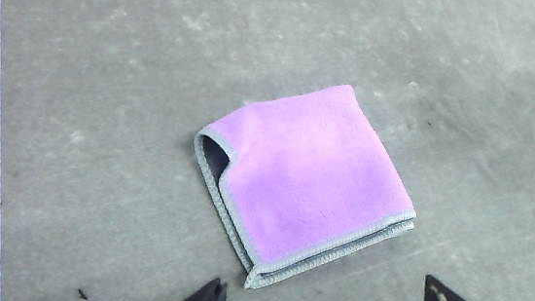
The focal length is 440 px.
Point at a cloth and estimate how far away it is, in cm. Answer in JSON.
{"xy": [305, 186], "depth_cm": 32.4}
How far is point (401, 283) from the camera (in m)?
0.322
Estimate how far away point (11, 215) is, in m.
0.256
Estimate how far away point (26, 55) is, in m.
0.312
